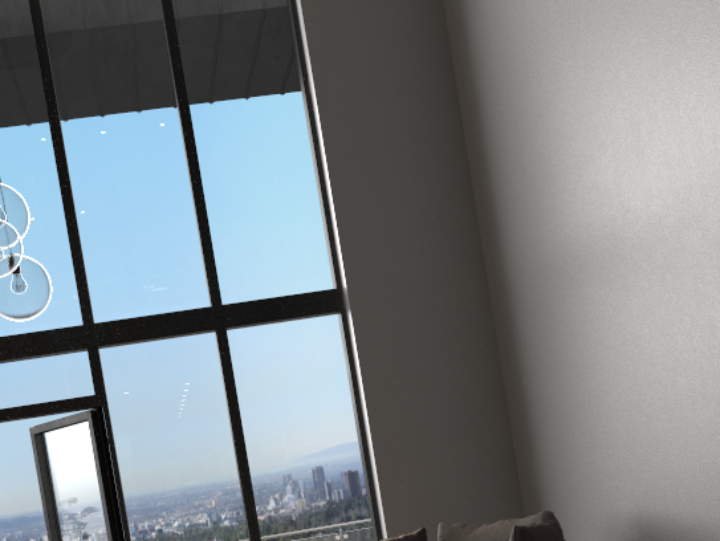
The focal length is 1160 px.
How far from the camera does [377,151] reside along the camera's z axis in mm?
8049

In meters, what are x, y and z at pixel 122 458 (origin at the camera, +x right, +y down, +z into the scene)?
(-1.59, 1.23, 7.63)

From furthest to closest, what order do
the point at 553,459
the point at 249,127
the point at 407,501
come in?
the point at 249,127
the point at 407,501
the point at 553,459

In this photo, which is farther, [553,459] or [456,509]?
[456,509]

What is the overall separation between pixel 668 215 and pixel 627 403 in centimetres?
108

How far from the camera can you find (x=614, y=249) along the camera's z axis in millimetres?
5950

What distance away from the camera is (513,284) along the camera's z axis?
7.49 m

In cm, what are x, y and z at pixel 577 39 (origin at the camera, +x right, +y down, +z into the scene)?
(107, -111, 618)

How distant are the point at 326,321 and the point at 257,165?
1153 millimetres

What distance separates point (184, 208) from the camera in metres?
8.03

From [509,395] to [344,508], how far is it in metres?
1.35

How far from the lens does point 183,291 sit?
26.0ft

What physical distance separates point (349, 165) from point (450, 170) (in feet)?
2.24

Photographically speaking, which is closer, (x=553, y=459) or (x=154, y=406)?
(x=553, y=459)

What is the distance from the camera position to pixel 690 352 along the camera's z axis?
5249 mm

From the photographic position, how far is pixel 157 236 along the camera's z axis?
796cm

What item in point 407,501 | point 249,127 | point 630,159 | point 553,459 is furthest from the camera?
point 249,127

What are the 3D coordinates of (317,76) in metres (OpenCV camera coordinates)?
(-0.29, -1.25, 8.08)

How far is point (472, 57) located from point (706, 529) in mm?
3705

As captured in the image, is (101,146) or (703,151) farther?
(101,146)

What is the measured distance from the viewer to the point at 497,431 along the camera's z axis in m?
7.82

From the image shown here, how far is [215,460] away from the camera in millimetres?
7728

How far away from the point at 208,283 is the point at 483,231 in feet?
6.10
